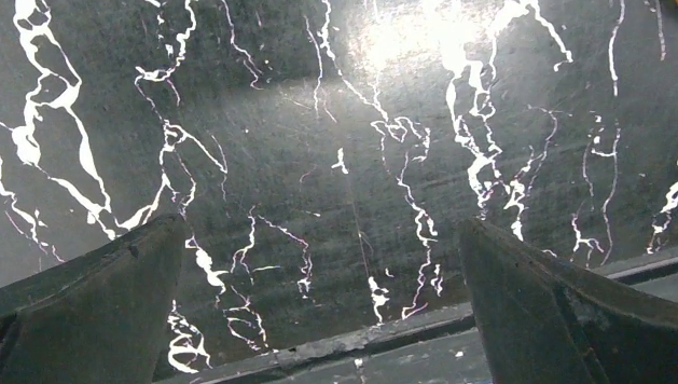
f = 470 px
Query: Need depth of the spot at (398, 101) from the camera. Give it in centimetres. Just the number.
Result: 24.5
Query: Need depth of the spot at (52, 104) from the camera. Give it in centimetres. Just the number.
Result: 21.8
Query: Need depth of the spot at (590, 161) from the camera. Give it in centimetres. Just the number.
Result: 28.4
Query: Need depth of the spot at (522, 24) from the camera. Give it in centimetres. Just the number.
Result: 23.4
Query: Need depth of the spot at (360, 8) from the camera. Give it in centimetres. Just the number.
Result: 21.8
